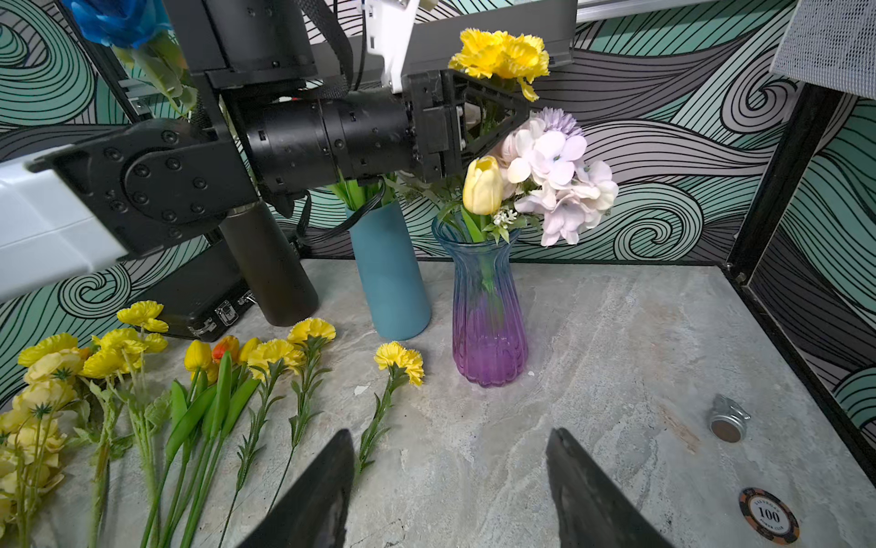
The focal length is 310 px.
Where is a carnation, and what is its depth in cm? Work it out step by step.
Pixel: (497, 52)
Endpoints: (461, 39), (548, 74)
Size in the image = √((548 - 461)² + (74 - 39)²) = 94 px
Actual size ≈ 7.1 cm
Depth = focal length · actual size / size in the image = 310 · 7.1 / 94 = 23.4 cm
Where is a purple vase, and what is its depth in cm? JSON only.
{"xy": [487, 341], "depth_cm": 37.9}
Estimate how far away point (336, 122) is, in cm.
21.0
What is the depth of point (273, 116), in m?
0.204
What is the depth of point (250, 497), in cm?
35.6
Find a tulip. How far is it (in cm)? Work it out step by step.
Pixel: (480, 184)
Endpoints: (464, 183), (503, 187)
Size in the image = √((503 - 464)² + (187 - 183)²) = 39 px
Actual size ≈ 3.3 cm
Depth = focal length · actual size / size in the image = 310 · 3.3 / 39 = 26.2 cm
